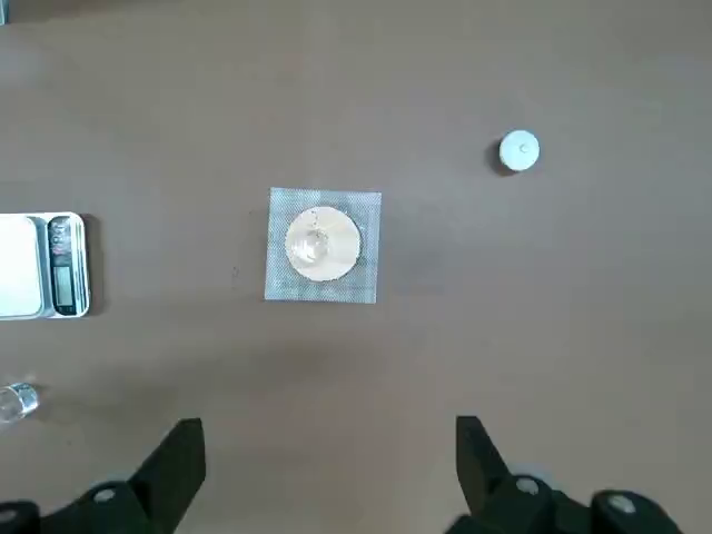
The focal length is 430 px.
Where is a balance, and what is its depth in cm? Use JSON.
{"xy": [39, 267], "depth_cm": 58.5}
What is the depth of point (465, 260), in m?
0.600
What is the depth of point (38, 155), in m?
0.610
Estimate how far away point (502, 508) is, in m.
0.089
